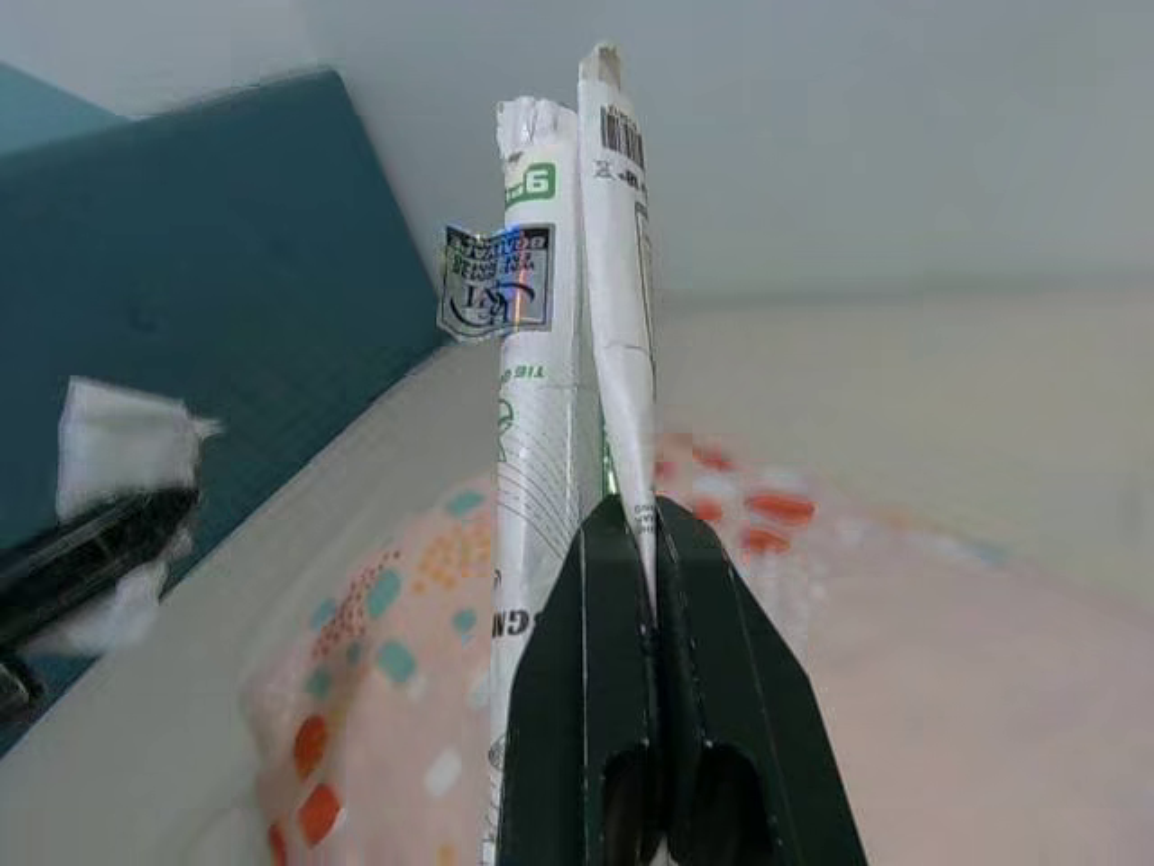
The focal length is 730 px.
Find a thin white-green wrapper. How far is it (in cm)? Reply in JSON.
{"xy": [547, 410], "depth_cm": 12.5}
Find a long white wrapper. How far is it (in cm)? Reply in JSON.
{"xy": [615, 199], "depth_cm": 13.9}
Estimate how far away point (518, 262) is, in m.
0.139
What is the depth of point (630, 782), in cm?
6.6
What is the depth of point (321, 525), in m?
0.904
